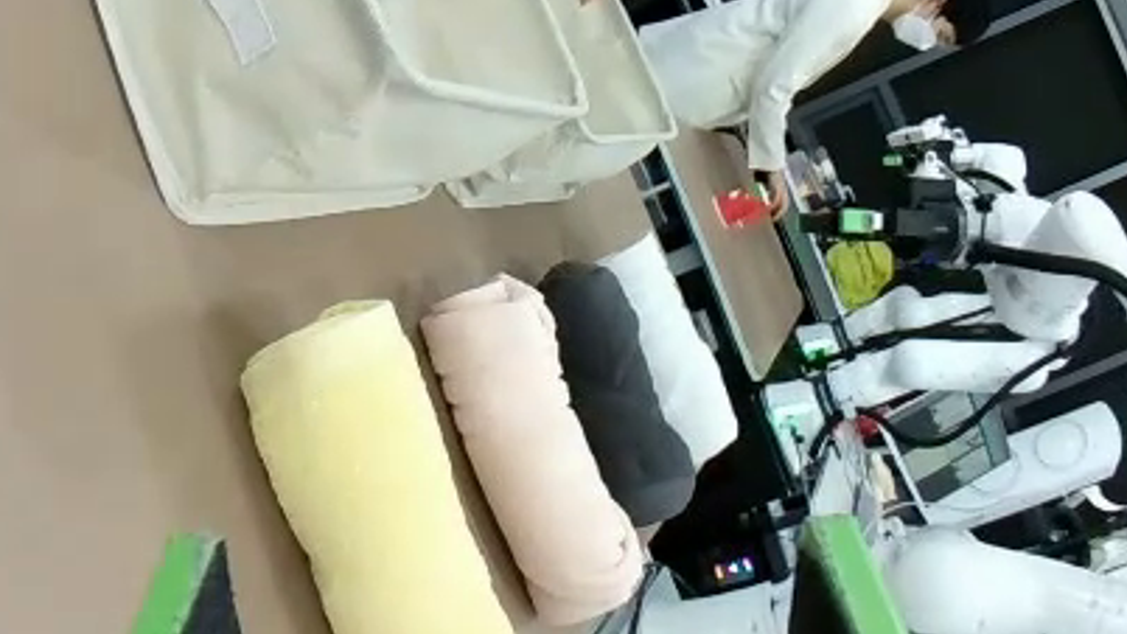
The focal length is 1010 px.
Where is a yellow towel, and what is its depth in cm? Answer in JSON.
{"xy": [391, 534], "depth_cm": 42.4}
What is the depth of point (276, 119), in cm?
43.9
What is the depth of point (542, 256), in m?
0.864
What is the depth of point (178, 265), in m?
0.445
